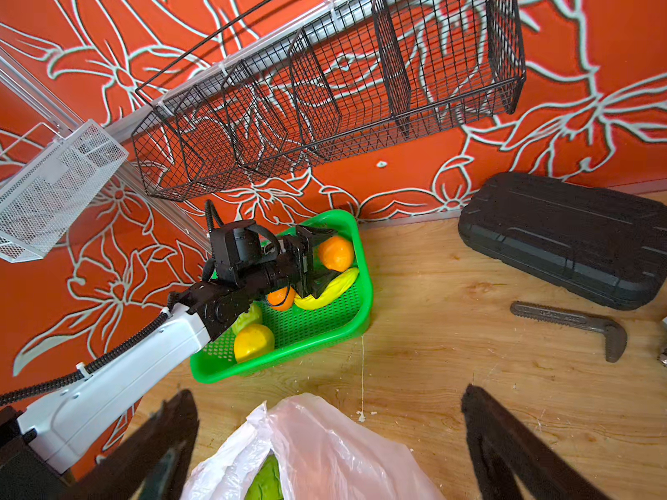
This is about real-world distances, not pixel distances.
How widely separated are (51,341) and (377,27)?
802mm

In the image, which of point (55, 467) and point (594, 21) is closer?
point (55, 467)

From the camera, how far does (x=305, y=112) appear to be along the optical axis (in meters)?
0.49

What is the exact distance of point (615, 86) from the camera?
1.232 feet

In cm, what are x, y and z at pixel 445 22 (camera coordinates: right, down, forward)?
(14.4, -27.5, 35.5)

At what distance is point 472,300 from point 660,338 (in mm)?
207

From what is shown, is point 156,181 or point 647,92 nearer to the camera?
point 647,92

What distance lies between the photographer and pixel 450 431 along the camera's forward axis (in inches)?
15.28

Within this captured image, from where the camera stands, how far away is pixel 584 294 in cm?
38.8

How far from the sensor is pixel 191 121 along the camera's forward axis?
1.778 ft

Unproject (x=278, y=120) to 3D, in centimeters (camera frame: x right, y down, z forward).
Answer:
(-10.4, -22.9, 51.8)

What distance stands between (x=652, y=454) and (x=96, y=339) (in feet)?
3.10

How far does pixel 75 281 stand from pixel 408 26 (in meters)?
0.80

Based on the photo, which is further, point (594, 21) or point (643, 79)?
point (643, 79)

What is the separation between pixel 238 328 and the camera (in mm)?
580

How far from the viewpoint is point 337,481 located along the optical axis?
9.51 inches

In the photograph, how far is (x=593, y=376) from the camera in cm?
35.5
